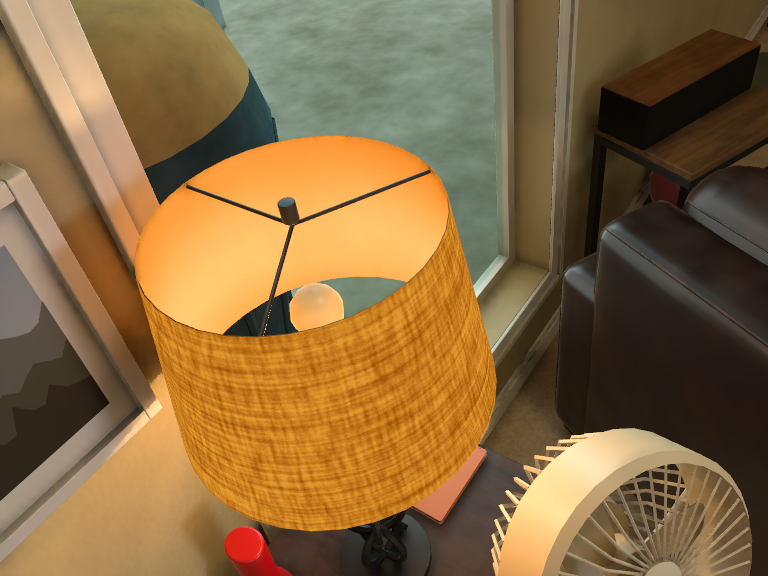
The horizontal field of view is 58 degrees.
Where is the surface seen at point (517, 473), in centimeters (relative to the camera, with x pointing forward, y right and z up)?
(113.3, 21.9, -30.5)

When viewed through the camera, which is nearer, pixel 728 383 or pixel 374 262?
pixel 374 262

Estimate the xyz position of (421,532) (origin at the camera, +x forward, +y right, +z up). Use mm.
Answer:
(1065, 58, -377)

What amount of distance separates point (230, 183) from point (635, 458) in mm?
506

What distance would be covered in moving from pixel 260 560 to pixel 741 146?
144.1cm

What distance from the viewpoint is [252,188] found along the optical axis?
750 mm

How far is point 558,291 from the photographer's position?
6.916 feet

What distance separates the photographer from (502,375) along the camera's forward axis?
1.924 metres

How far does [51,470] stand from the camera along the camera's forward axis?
0.732 metres

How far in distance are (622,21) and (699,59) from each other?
221 mm

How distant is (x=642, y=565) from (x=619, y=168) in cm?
173.3

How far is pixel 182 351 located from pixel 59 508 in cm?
36.2

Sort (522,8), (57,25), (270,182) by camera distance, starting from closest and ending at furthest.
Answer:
(57,25), (270,182), (522,8)

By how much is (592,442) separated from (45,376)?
574 mm

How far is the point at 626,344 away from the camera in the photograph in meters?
1.423

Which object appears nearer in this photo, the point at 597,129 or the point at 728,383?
the point at 728,383

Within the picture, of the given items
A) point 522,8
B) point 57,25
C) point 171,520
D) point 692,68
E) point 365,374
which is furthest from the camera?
point 692,68

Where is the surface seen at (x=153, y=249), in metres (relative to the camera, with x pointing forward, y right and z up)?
(0.661, -0.221, 0.037)

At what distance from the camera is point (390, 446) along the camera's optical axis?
23.60 inches

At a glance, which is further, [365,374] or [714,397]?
[714,397]

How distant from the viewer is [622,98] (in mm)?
1663

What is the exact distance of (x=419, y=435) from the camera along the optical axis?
2.007ft

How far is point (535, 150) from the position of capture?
5.653 feet
